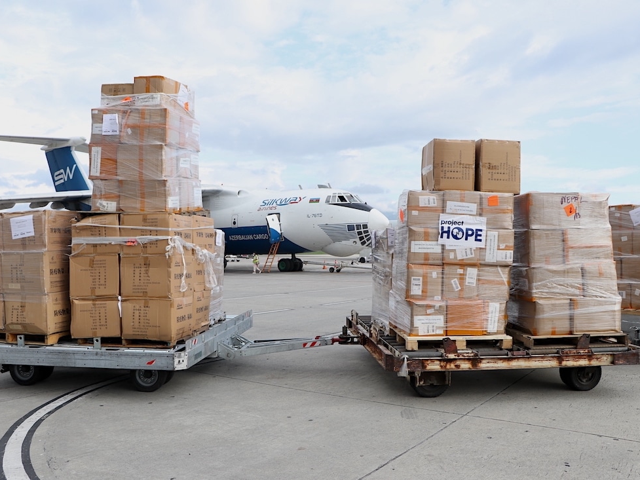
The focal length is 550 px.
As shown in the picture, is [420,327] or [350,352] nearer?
[420,327]

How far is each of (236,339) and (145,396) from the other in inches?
62.7

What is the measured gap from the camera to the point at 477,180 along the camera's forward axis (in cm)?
558

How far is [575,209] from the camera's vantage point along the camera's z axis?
5.53m

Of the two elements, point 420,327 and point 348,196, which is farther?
point 348,196

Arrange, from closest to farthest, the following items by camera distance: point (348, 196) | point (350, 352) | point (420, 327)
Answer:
1. point (420, 327)
2. point (350, 352)
3. point (348, 196)

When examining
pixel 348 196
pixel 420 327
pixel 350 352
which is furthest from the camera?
pixel 348 196

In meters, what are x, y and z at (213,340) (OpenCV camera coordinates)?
(-1.16, 1.10, 6.02)

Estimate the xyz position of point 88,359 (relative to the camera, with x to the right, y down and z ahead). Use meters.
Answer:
(-2.26, 1.17, 5.34)

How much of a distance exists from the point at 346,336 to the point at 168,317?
221 cm

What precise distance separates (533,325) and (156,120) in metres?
4.32

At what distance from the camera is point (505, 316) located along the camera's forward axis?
5.43 meters

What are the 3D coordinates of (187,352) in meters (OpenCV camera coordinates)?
(-1.28, 1.09, 5.29)

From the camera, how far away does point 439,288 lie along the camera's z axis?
5.31 m

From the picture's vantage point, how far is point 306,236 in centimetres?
2310

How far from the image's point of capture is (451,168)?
5461 mm

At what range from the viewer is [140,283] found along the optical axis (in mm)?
5361

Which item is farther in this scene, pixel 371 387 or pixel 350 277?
pixel 350 277

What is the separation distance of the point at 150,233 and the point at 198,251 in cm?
64

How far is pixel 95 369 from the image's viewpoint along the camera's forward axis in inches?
261

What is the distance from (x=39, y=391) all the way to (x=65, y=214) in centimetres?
187

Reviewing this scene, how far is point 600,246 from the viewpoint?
557cm

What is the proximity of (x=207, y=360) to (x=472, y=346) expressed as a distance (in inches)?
136
